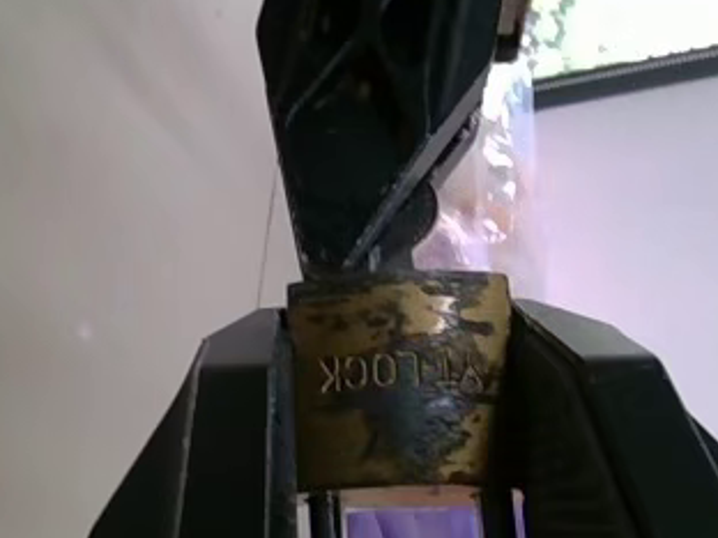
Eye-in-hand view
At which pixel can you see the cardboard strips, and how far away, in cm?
not visible

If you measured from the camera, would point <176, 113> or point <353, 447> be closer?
point <353, 447>

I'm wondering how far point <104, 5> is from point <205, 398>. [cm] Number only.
25.9

